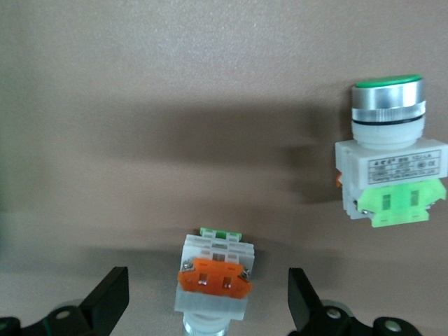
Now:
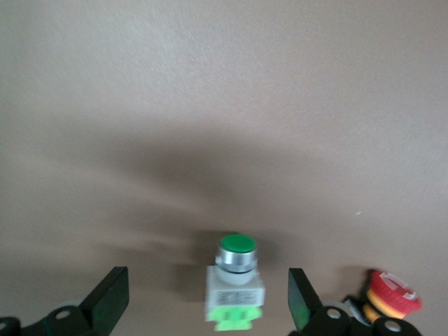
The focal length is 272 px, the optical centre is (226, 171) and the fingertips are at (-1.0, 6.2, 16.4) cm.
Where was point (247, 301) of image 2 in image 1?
[421, 171]
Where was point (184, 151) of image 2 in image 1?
out of view
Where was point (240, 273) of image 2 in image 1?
[401, 123]
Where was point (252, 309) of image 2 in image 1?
[430, 184]
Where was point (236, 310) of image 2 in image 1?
[403, 189]
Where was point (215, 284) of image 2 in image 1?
[359, 154]
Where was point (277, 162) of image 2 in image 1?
out of view
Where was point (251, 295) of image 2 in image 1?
[427, 160]
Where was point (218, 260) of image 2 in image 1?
[356, 113]
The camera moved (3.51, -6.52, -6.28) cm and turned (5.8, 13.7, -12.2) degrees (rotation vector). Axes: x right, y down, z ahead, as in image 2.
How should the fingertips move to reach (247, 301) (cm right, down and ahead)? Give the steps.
Match in image 1: (421, 171)
Lens distortion: small
Without the rotation = (421, 171) rotated by (-5.8, -13.7, 12.2) degrees = (331, 227)
Parallax in x = 331 - 247 = 84 px
Pixels from centre = 331 - 226 = 105 px
Depth = (focal length * move right - pixels from centre * move ahead) / parallax = (272 * 3.51 - 105 * (-6.28)) / 84 = (954.72 - (-659.4)) / 84 = 1614.12 / 84 = 19.2 cm
Right of the camera = (x - centre x) * depth / focal length = (247 - 226) * 19.2 / 272 = 1.5 cm
Down from the camera = (y - centre y) * depth / focal length = (301 - 171) * 19.2 / 272 = 9.2 cm
Offset = (right, down, depth) - fingertips = (1.5, 9.2, 19.2) - (-1.0, 6.2, 16.4) = (2.5, 3.0, 2.8) cm
Would closing now pinch that exact spot? no
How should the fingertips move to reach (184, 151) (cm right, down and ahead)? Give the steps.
Match in image 1: out of view, so can't triangulate
Estimated depth ≈ 18.3 cm
Right of the camera = (x - centre x) * depth / focal length = (184 - 226) * 18.3 / 272 = -2.8 cm
Down from the camera = (y - centre y) * depth / focal length = (151 - 171) * 18.3 / 272 = -1.3 cm
Offset = (right, down, depth) - fingertips = (-2.8, -1.3, 18.3) - (-1.0, 6.2, 16.4) = (-1.8, -7.5, 1.9) cm
Would closing now pinch that exact spot? no
